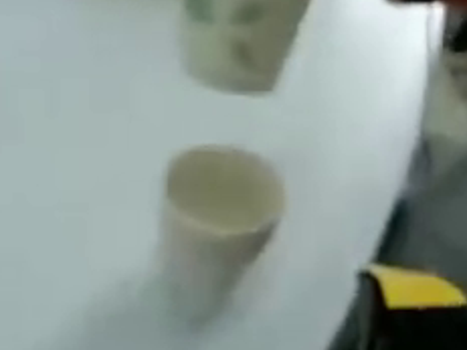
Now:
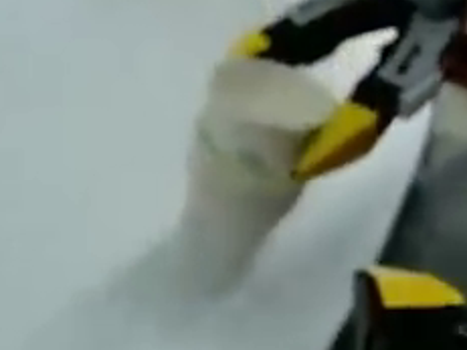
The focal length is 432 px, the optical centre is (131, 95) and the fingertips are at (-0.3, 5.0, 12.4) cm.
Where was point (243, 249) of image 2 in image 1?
[234, 268]
